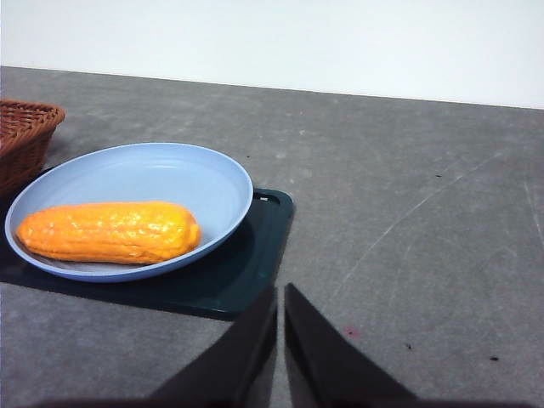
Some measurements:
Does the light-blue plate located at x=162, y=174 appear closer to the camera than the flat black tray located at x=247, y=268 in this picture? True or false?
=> false
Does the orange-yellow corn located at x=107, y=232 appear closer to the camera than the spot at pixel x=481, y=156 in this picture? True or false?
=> true
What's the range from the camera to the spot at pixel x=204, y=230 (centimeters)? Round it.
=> ~34 cm
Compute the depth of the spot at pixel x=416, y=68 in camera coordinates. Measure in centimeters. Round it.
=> ~66 cm
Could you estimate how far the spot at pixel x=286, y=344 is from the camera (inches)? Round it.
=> ~4 in
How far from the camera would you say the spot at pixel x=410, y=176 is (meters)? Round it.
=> ~0.45 m
